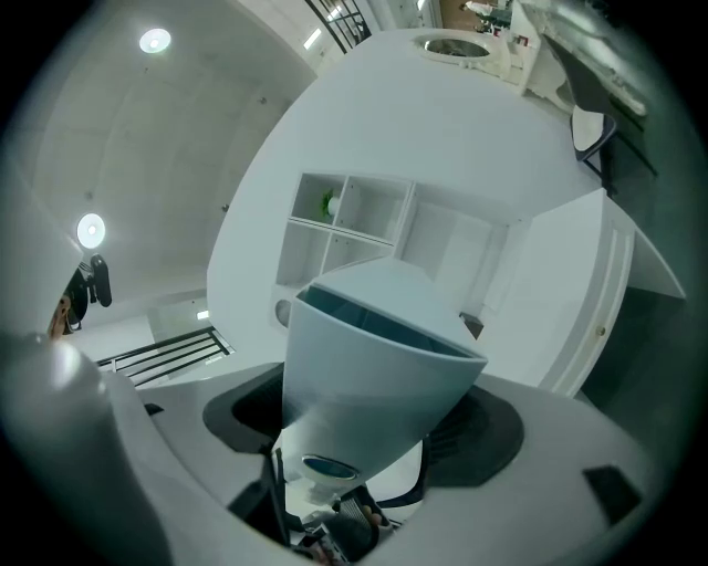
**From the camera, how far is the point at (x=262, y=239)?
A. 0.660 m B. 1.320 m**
B

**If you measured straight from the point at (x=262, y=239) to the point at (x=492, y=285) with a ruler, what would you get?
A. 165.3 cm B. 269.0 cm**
A

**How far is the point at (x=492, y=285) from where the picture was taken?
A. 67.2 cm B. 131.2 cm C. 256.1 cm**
A

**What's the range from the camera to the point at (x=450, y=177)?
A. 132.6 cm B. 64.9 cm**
B

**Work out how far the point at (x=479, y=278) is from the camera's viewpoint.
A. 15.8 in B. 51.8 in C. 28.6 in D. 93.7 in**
C

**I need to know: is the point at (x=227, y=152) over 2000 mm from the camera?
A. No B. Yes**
B

